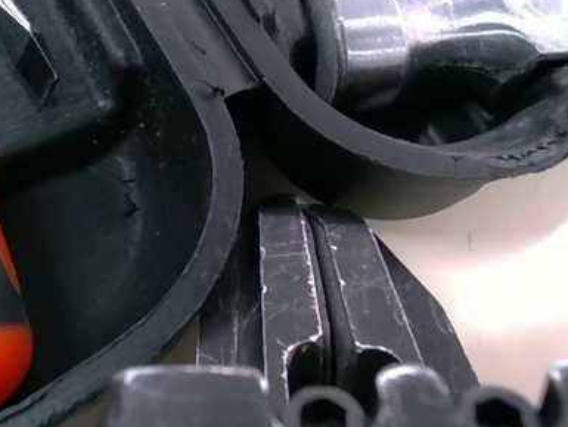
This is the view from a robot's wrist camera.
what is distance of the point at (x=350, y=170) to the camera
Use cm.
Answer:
~8.4 centimetres
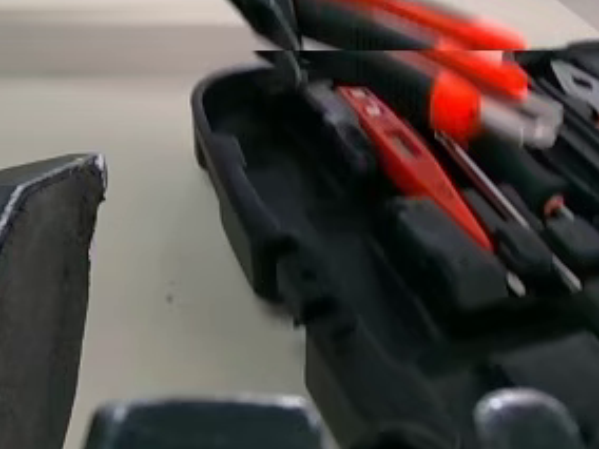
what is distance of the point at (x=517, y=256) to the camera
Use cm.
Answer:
~26.9 centimetres
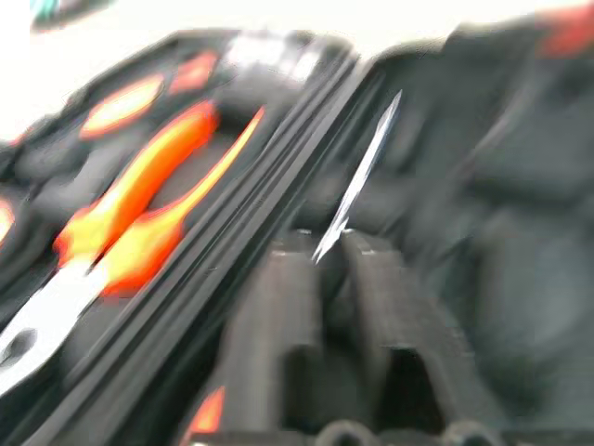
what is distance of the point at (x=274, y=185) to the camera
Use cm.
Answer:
~12.3 centimetres
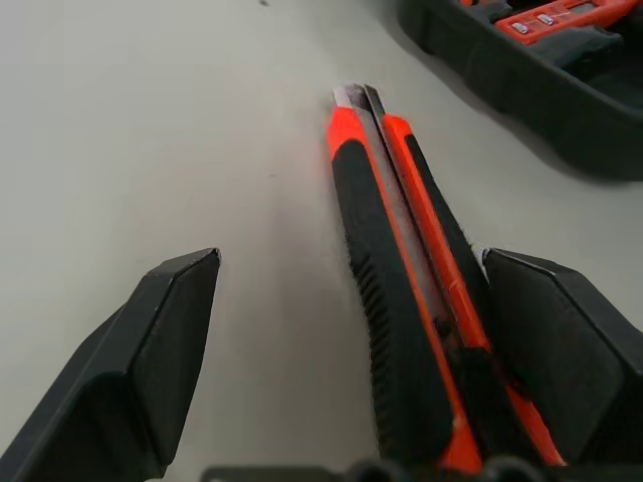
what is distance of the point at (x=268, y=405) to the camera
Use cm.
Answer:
~9.3 centimetres
